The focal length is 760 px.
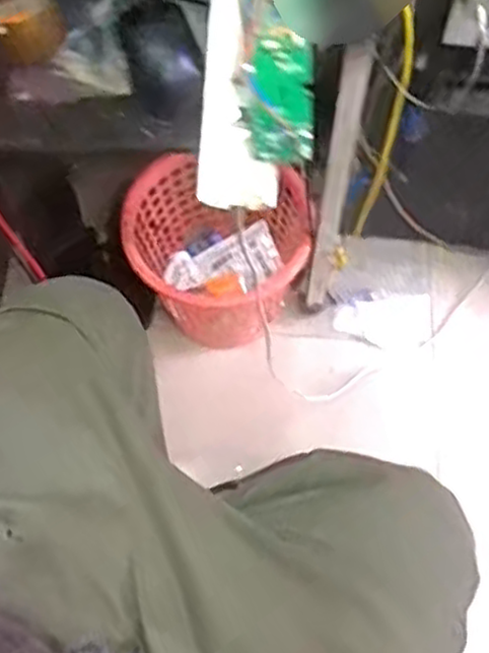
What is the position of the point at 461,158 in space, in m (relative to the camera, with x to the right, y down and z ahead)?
(0.334, -0.258, 1.161)

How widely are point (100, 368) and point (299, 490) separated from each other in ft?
0.616

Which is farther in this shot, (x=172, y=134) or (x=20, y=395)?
(x=172, y=134)

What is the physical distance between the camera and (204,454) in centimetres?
117.6

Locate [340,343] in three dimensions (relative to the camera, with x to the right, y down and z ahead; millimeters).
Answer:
(161, 29, 1271)

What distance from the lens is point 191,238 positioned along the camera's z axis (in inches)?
50.58

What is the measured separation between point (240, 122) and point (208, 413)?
76.8 centimetres

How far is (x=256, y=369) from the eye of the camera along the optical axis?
1203mm

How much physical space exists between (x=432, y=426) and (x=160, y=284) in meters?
0.495

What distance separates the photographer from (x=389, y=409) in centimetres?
116.3

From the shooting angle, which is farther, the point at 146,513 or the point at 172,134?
the point at 172,134

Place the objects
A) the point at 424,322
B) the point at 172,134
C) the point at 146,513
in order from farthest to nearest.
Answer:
the point at 424,322 > the point at 172,134 > the point at 146,513

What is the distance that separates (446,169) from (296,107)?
77.0cm

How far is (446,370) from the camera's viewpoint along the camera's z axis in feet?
4.192

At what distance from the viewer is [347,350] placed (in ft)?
4.183

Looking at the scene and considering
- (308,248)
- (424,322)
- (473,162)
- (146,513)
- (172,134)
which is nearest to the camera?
(146,513)

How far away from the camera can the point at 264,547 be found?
1.776ft

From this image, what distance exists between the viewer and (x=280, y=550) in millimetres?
539

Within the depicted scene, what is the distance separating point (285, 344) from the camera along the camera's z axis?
1.262 m

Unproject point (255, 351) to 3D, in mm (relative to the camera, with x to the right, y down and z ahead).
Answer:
(17, 40, 1219)

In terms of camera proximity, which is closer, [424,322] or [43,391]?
[43,391]

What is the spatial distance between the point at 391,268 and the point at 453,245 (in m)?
0.115
